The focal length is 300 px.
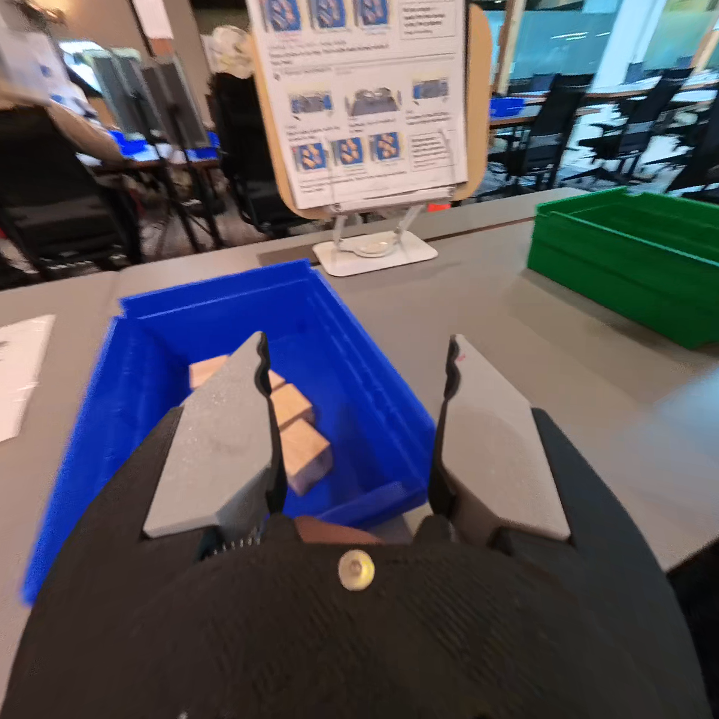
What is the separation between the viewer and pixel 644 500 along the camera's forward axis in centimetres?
24.4

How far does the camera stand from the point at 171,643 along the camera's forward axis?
1.65 inches

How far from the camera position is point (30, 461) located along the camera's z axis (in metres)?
0.298

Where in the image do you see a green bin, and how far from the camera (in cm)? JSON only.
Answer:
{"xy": [626, 272], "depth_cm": 40.1}

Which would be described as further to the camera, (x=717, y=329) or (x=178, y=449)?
(x=717, y=329)

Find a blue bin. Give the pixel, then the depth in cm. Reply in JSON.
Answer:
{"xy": [373, 393], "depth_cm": 26.3}

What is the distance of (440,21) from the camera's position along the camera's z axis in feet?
1.335

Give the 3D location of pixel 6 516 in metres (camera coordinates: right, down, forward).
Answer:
(-0.304, 0.135, 0.259)

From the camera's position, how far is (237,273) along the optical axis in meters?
0.356

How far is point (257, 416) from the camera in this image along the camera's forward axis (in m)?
0.085

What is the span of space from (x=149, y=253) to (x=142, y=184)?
1.704m

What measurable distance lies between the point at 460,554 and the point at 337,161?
19.79 inches

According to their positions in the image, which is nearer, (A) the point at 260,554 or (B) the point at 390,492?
(A) the point at 260,554

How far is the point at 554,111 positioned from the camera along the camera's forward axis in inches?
95.77

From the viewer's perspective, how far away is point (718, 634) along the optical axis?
0.291 m

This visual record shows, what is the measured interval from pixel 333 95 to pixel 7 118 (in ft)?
5.728

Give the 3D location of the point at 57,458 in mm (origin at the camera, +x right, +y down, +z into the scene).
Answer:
(-300, 99, 299)

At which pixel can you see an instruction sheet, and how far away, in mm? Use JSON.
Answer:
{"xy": [366, 105], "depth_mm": 421}

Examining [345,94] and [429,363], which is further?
[345,94]

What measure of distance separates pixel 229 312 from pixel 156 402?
13.1 centimetres
